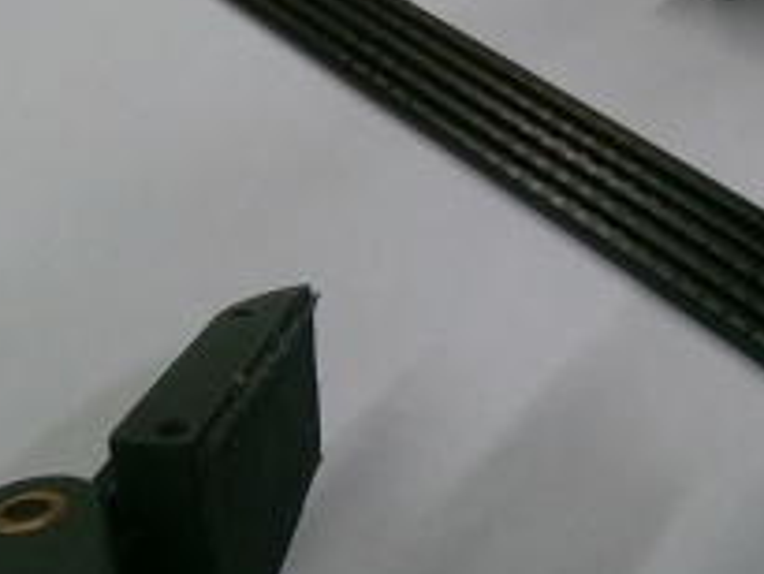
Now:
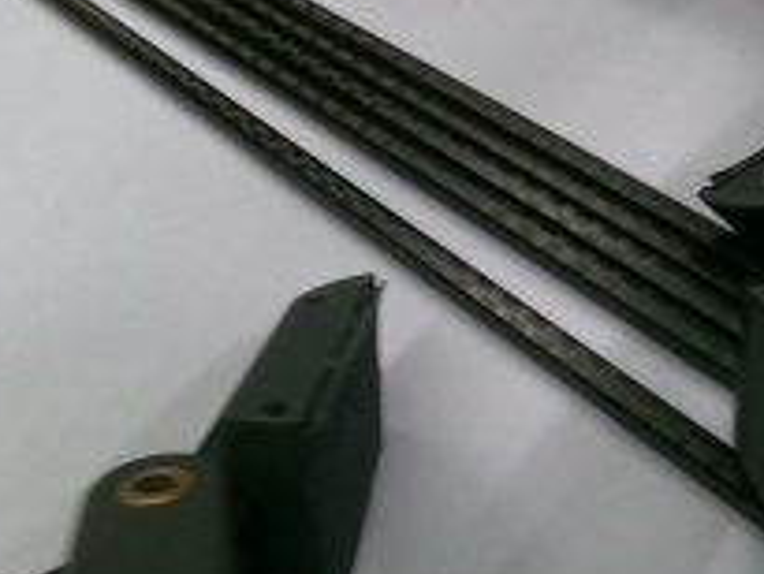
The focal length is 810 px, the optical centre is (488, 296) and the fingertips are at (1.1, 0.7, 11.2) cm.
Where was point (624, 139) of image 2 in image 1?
[731, 166]
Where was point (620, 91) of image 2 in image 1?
[722, 124]
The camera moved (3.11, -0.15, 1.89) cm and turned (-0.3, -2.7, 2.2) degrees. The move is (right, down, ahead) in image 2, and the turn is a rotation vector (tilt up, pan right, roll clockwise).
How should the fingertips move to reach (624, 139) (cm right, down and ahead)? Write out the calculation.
In image 1: (731, 166)
Lens distortion: small
With the camera's turn undone = (731, 166) rotated by (0.3, 2.7, -2.2) degrees = (768, 149)
Parallax in x = 768 - 624 = 144 px
Pixels from centre = 768 - 488 = 280 px
Depth = (focal length * move right - pixels from centre * move ahead) / parallax = (810 * 3.11 - 280 * 1.89) / 144 = (2519.1 - 529.2) / 144 = 1989.9 / 144 = 13.8 cm
Right of the camera = (x - centre x) * depth / focal length = (624 - 488) * 13.8 / 810 = 2.3 cm
Down from the camera = (y - centre y) * depth / focal length = (139 - 296) * 13.8 / 810 = -2.7 cm
Offset = (right, down, depth) - fingertips = (2.3, -2.7, 13.8) - (1.1, 0.7, 11.2) = (1.2, -3.4, 2.6) cm
Is that point where the fingertips would close? no
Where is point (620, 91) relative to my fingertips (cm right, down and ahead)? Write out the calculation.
In image 1: (722, 124)
Lens distortion: small
With the camera's turn undone = (722, 124) rotated by (0.3, 2.7, -2.2) degrees = (757, 107)
Parallax in x = 757 - 620 = 137 px
Pixels from centre = 757 - 488 = 269 px
Depth = (focal length * move right - pixels from centre * move ahead) / parallax = (810 * 3.11 - 269 * 1.89) / 137 = (2519.1 - 508.41) / 137 = 2010.69 / 137 = 14.7 cm
Right of the camera = (x - centre x) * depth / focal length = (620 - 488) * 14.7 / 810 = 2.4 cm
Down from the camera = (y - centre y) * depth / focal length = (91 - 296) * 14.7 / 810 = -3.7 cm
Offset = (right, down, depth) - fingertips = (2.4, -3.7, 14.7) - (1.1, 0.7, 11.2) = (1.3, -4.4, 3.5) cm
Is that point where the fingertips would close? no
